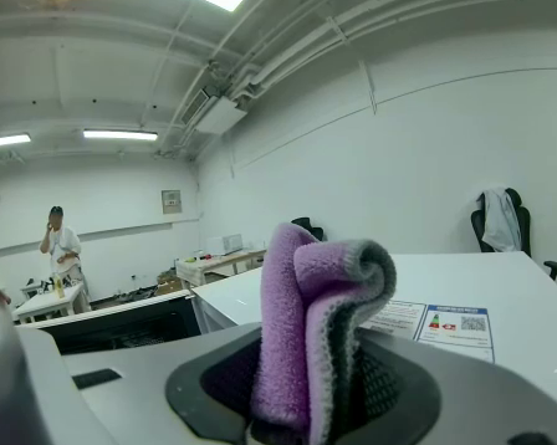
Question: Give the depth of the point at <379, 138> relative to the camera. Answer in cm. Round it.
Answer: 156 cm, roughly.

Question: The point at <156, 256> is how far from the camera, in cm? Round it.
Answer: 404 cm or so.

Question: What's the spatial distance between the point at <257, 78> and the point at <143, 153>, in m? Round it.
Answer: Estimated: 3.51 m.

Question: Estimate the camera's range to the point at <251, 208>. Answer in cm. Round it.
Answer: Depth: 310 cm.

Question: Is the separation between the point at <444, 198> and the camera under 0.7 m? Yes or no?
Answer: no

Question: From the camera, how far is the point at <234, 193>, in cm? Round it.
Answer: The camera is 347 cm from the point at <234, 193>.

